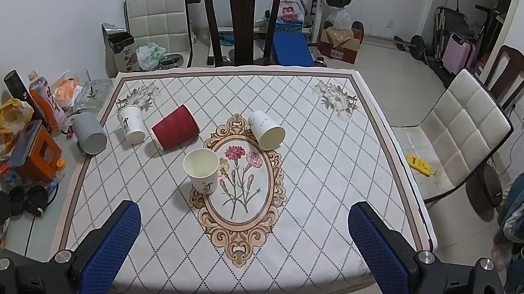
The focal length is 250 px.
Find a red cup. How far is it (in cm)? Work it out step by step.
Pixel: (177, 127)
Opposite edges: (159, 143), (193, 118)
Size in the image = √((193 − 159)² + (143 − 118)²) = 42 px
Real size ≈ 10.1 cm
Distance = focal length × real size / size in the image = 250 × 10.1 / 42 = 60.1 cm
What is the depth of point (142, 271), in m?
0.407
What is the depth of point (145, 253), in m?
0.433
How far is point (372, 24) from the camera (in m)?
2.394
